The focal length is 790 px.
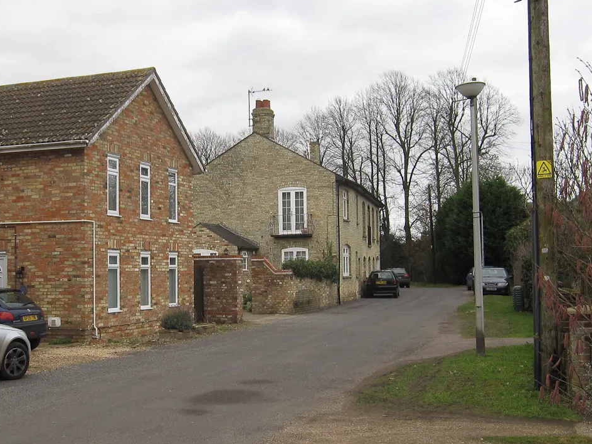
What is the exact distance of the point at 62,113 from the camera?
22.2 meters

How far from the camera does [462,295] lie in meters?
47.6

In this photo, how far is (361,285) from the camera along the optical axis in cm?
4985

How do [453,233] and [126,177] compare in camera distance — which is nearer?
[126,177]

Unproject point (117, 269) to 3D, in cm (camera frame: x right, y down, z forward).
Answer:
(-513, 138, 2227)

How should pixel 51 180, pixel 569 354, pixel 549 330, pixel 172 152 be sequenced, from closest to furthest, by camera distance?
pixel 569 354
pixel 549 330
pixel 51 180
pixel 172 152

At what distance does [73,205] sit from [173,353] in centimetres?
528

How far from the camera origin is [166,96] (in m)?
24.7

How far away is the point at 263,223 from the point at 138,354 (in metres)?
26.2

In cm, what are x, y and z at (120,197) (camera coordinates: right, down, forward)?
(-510, -72, 2252)

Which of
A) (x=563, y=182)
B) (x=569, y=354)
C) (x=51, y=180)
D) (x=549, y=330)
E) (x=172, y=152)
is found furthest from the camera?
(x=172, y=152)

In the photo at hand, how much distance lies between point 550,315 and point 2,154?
52.6ft

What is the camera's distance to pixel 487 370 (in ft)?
44.3

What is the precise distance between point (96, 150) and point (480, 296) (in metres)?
11.0

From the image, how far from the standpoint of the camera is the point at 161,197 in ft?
82.2

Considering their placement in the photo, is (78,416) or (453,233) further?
(453,233)

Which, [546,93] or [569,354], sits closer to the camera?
[569,354]

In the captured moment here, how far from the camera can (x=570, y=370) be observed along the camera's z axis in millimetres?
10278

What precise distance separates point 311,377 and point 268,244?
1186 inches

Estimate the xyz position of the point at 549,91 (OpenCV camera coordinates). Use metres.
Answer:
(3.66, -1.89, 11.74)

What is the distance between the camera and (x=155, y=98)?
24727mm

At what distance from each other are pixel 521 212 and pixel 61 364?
4679cm

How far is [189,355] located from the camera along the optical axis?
58.4 ft
